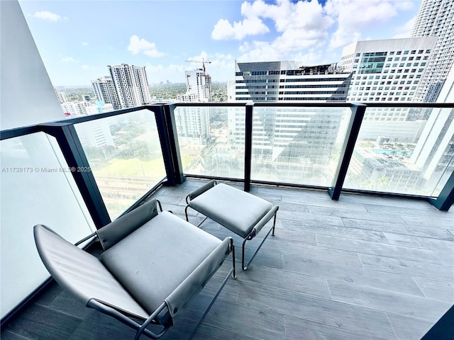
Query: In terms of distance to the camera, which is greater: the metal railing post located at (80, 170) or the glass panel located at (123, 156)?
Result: The glass panel.
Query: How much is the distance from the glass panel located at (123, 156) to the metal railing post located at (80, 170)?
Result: 55.0 centimetres.
